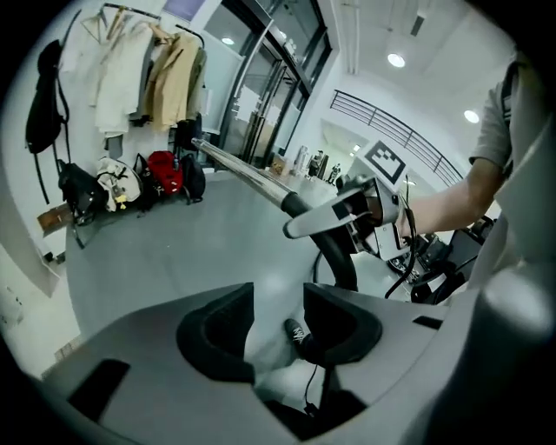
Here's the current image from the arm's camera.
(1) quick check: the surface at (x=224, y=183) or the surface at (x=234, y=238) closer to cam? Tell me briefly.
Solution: The surface at (x=234, y=238) is the nearer one.
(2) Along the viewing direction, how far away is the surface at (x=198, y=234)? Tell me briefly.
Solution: Estimated at 977 millimeters.
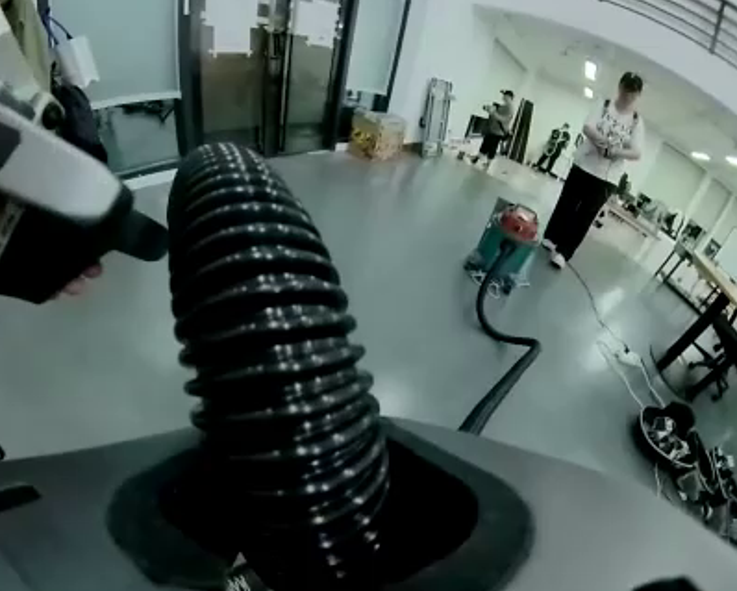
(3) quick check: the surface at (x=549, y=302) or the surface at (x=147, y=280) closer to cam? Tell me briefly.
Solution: The surface at (x=147, y=280) is the nearer one.
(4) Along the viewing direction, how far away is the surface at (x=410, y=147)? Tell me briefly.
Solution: Estimated at 3859 millimeters.
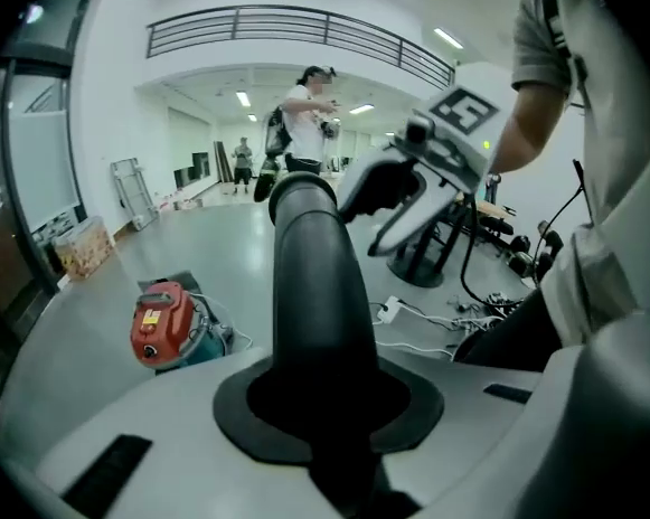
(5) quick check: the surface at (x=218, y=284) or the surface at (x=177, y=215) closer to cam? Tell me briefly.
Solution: The surface at (x=218, y=284) is the nearer one.
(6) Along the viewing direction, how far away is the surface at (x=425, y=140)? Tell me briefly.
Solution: Estimated at 131 millimeters.
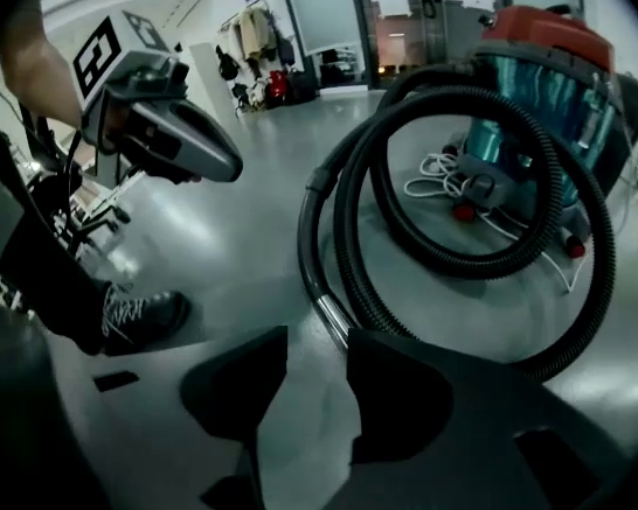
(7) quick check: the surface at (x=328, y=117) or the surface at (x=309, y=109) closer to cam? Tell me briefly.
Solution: The surface at (x=328, y=117) is the nearer one.
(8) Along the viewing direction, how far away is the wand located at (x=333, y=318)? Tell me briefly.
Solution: Estimated at 233 millimeters.
